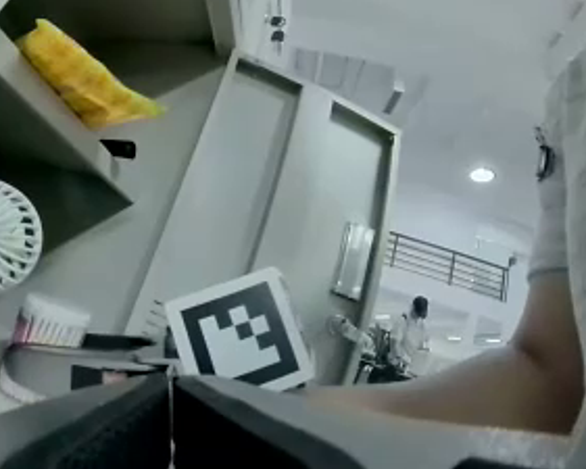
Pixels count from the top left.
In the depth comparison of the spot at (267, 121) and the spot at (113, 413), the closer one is the spot at (113, 413).
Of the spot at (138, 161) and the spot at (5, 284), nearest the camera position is the spot at (5, 284).
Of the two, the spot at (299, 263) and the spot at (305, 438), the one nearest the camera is the spot at (305, 438).
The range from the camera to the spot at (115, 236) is 305 mm.
